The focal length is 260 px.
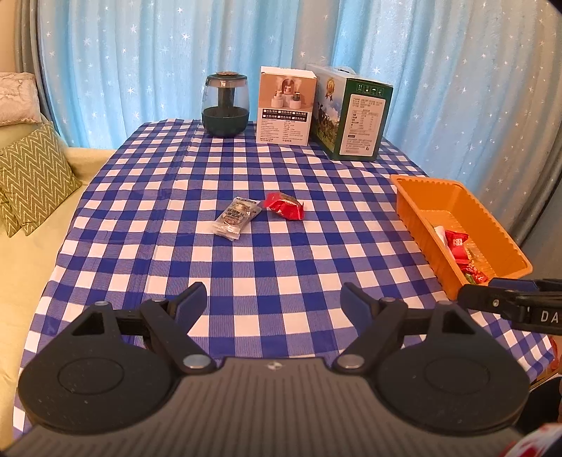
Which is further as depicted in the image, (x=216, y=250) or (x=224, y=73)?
(x=224, y=73)

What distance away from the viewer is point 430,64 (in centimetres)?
67.5

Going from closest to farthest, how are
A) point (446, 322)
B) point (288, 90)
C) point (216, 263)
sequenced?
point (446, 322) → point (216, 263) → point (288, 90)

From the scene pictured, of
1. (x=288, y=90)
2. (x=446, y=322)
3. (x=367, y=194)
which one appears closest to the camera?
(x=446, y=322)

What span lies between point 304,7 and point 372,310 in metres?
0.825

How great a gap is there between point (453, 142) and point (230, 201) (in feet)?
2.955

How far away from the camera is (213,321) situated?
0.275 metres

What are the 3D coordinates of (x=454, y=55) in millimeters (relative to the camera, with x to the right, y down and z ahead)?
(633, -585, 613)

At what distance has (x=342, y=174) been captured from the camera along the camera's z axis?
54.8cm

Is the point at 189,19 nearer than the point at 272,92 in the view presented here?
No

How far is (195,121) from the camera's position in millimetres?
737

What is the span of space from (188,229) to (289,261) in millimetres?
157

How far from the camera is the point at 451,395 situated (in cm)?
4.0

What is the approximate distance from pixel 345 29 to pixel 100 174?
33.56 inches

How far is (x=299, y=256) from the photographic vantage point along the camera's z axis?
0.363 meters

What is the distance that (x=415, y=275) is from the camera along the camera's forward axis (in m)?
0.352

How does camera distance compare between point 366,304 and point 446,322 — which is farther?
point 366,304

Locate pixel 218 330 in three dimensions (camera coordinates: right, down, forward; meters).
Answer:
(-0.061, 0.118, 0.267)

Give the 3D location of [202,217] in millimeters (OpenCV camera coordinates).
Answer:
(-112, -8, 404)

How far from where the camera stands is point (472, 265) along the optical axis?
0.345 metres

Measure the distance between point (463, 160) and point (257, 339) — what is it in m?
1.047

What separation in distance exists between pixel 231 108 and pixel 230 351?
1.871 feet

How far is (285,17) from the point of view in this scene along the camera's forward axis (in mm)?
698
